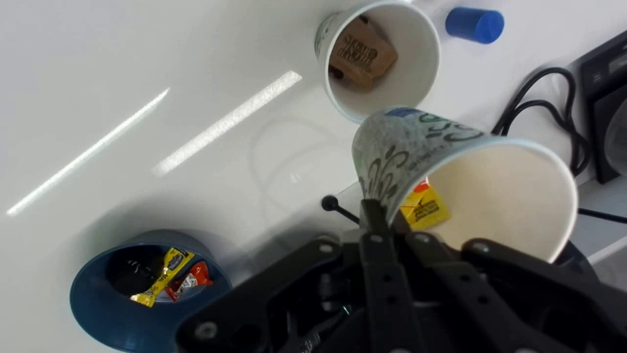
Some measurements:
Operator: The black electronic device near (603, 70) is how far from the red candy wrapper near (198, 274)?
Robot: 56 centimeters
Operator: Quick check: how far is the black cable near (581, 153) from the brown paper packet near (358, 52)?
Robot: 37 centimeters
